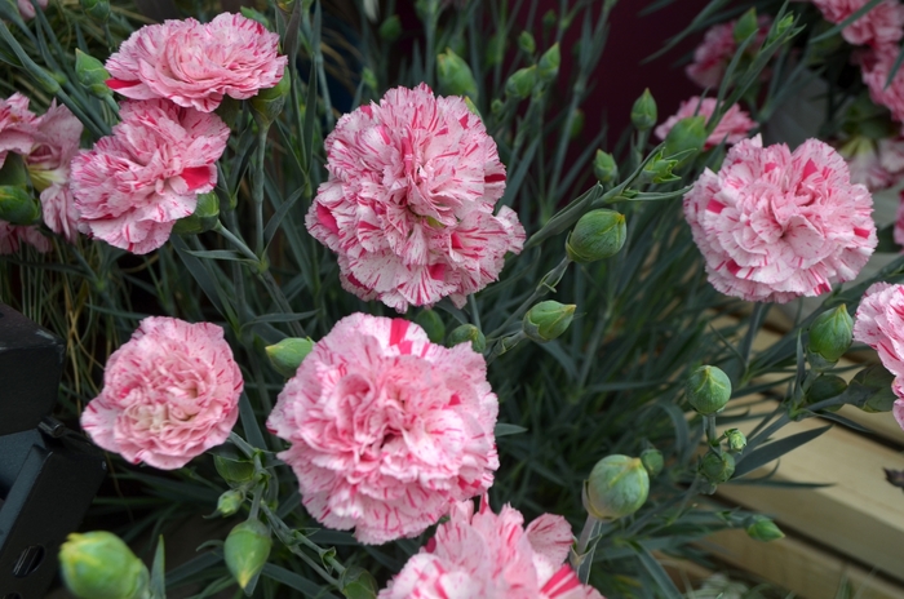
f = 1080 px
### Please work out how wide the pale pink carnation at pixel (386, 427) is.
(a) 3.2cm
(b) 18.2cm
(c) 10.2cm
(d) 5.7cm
d

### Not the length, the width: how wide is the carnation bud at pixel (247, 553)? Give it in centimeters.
1.2cm

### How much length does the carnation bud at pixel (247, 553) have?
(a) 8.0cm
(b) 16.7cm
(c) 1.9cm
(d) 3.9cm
c

